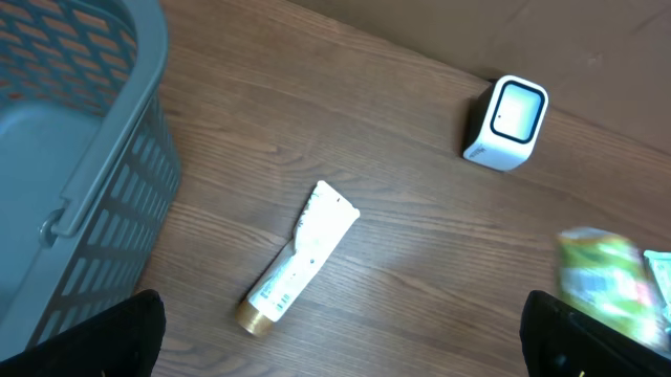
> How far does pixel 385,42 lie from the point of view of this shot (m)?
0.582
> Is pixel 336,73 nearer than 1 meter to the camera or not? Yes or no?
Yes
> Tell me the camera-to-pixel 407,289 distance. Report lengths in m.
0.488
